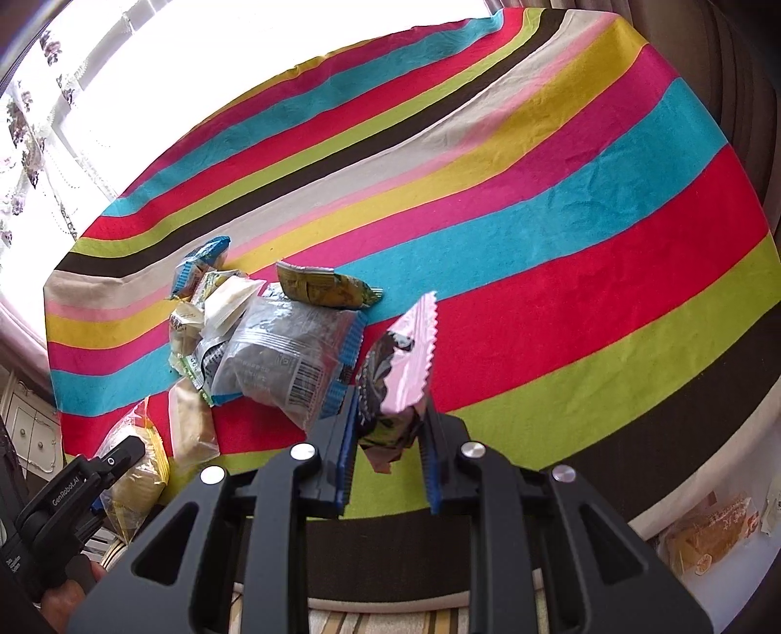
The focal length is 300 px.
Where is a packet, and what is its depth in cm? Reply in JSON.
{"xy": [313, 285], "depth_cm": 16.5}
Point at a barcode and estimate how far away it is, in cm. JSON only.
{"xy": [307, 377], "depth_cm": 15.2}
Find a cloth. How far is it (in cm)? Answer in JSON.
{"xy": [524, 166], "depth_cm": 21.6}
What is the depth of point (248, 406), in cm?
18.4
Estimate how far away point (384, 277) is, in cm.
21.1
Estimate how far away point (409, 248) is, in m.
0.220
